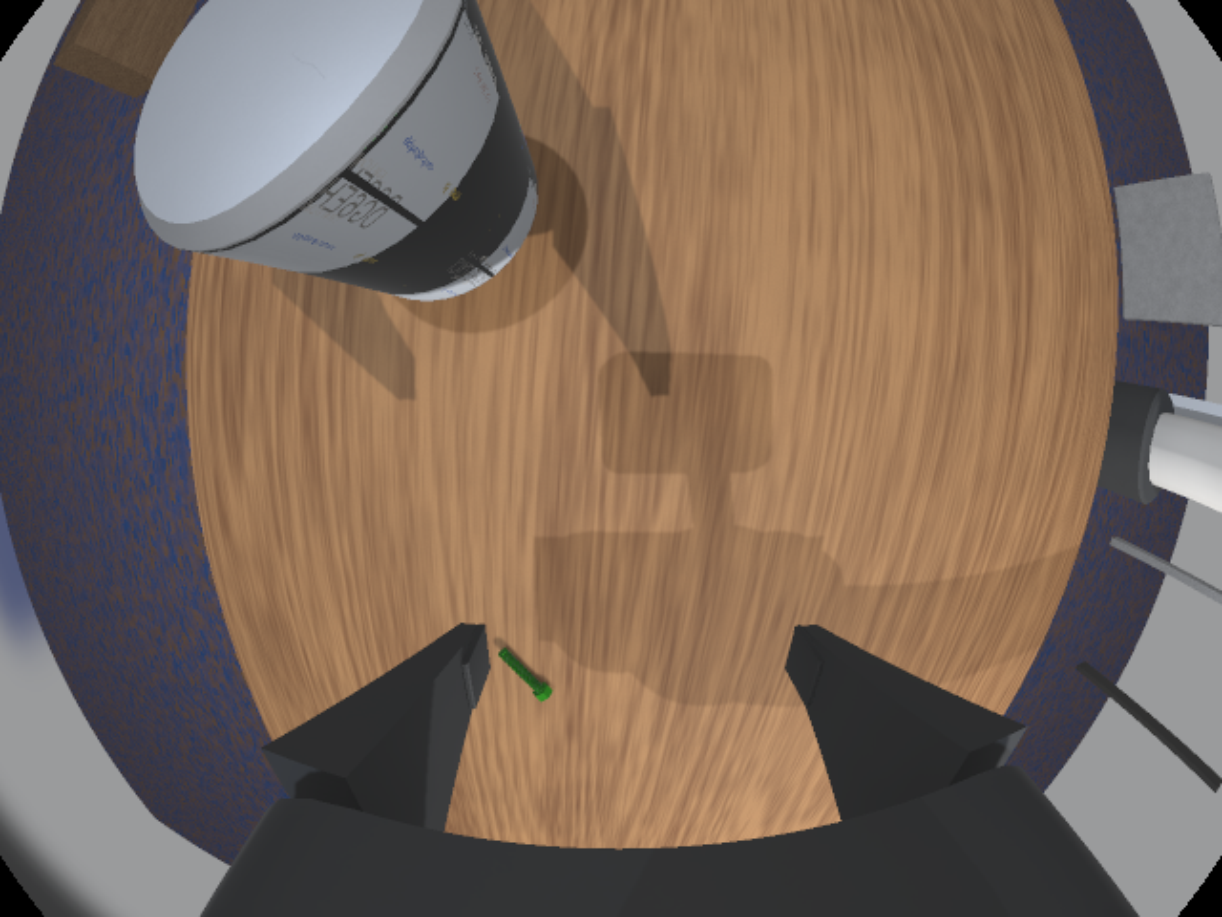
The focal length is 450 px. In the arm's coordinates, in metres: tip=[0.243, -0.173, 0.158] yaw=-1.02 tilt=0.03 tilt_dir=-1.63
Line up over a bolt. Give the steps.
Bolt: pixel (526, 675)
Going straight down, the gripper lands at: (625, 541)
Gap right in the picture ≈ -0.041 m
Gap up in the picture ≈ -0.063 m
Picture right, in the arm's axes = (cos(yaw), sin(yaw)) = (cos(-1.02), sin(-1.02)) = (0.523, -0.852)
Picture up, in the arm's axes = (-sin(yaw), cos(yaw)) = (0.852, 0.523)
Move = gap right × picture right + gap up × picture up = -0.041 × (0.523, -0.852) + (-0.063) × (0.852, 0.523) = (-0.075, 0.002) m
Target = tip + move = (0.243, -0.173) + (-0.075, 0.002) = (0.168, -0.171) m
Distance to move = √((-0.075)² + 0.002²) = 0.075 m
Lined up already (within 0.02 m)? 0.075 ≥ 0.02, so no
